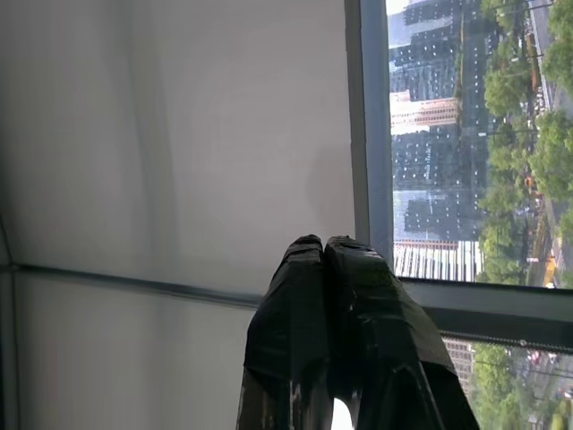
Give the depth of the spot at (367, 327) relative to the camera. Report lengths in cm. 6.1
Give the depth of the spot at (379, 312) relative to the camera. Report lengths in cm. 6.2
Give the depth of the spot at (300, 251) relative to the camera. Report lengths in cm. 8.7
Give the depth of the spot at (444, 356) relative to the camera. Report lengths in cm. 6.2
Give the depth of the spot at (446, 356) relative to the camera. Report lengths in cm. 6.2
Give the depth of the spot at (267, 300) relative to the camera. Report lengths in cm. 6.9
